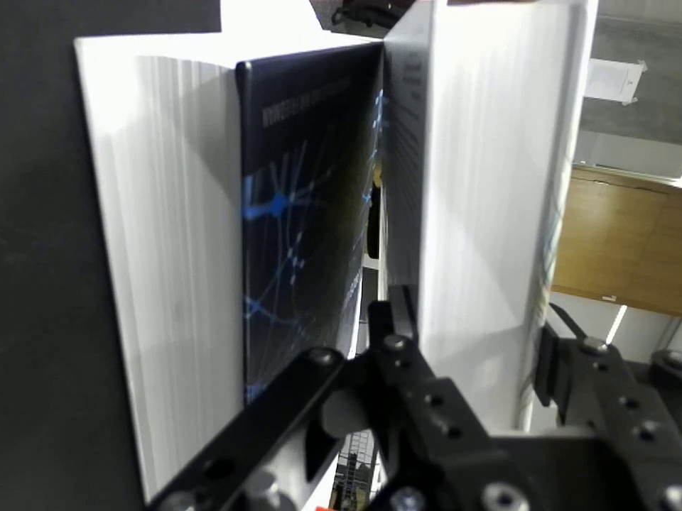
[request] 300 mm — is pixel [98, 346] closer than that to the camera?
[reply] Yes
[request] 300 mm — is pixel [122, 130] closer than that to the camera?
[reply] Yes
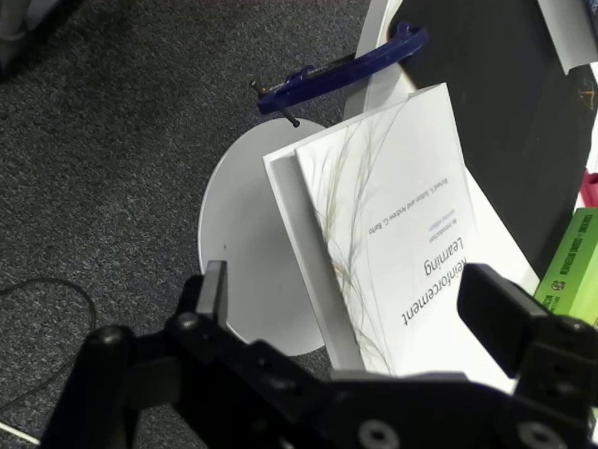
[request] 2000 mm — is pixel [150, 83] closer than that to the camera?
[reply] Yes
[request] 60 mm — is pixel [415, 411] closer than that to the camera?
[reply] No
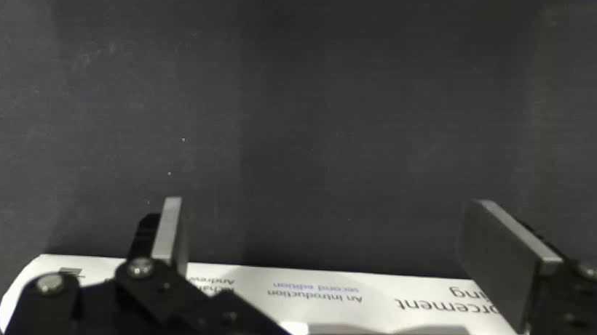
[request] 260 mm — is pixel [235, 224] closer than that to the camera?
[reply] Yes
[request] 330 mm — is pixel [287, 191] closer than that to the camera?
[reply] Yes
